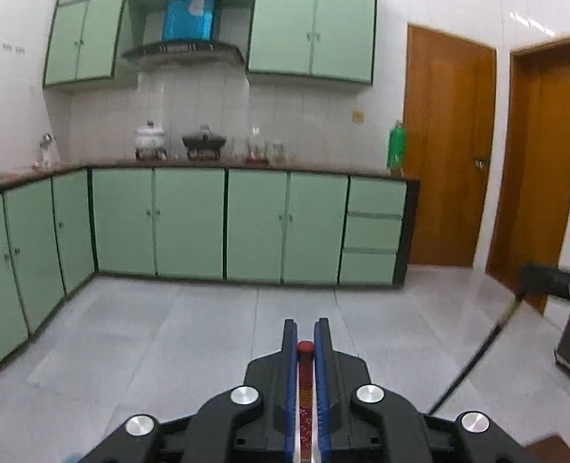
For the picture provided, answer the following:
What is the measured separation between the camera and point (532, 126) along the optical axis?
2.196m

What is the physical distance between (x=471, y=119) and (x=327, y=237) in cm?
168.5

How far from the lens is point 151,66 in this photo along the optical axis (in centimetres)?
221.0

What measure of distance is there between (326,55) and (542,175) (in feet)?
6.237

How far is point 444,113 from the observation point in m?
2.467

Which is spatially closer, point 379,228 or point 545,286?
point 545,286

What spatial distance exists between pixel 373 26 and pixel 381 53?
0.498m

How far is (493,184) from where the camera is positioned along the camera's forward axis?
8.431ft

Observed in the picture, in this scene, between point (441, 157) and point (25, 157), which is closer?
point (25, 157)

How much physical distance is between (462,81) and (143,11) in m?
2.681

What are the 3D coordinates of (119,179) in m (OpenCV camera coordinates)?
(-1.073, -0.340, 2.004)

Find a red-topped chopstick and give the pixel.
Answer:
(305, 419)

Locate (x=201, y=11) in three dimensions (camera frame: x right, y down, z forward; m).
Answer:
(-0.600, -1.532, 1.957)

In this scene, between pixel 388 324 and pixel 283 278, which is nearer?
pixel 388 324

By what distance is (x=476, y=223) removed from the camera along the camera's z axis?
2731 millimetres

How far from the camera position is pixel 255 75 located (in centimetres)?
204.9

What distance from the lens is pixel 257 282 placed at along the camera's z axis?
226.6cm

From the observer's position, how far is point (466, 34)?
226.7cm
